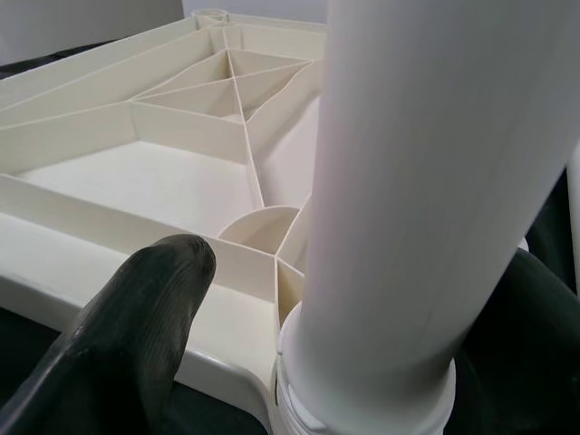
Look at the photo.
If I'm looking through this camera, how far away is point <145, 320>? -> About 6.1 cm from the camera.
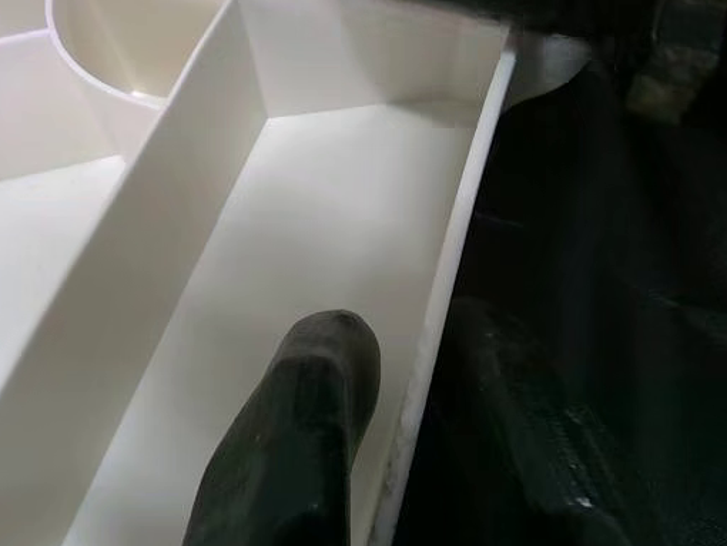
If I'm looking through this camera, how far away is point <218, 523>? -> About 5.9 cm from the camera.
